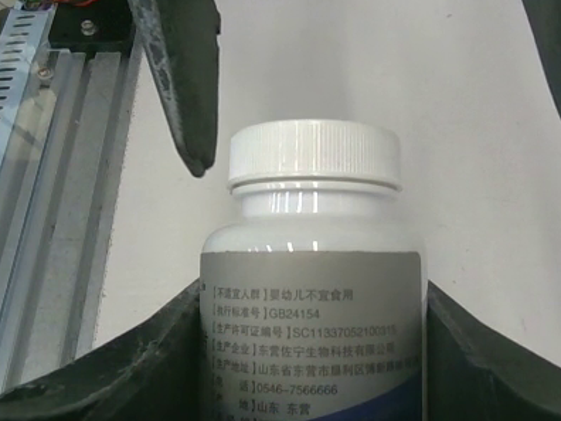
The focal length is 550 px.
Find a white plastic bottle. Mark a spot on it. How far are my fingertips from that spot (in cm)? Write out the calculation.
Where the fingertips would meet: at (315, 292), depth ≈ 14.9 cm
White plastic bottle: at (313, 308), depth ≈ 9.9 cm
Ahead = object depth - fingertip depth = 9.9 - 14.9 = -5.0 cm
Right of the fingertips ≈ 0.0 cm
Down from the fingertips ≈ -0.3 cm
Total distance = √(ahead² + right² + down²) = √((-5.0)² + 0.0² + (-0.3)²) = 5.0 cm
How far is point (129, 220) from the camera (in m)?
0.378
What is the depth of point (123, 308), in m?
0.345
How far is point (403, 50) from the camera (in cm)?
47.7
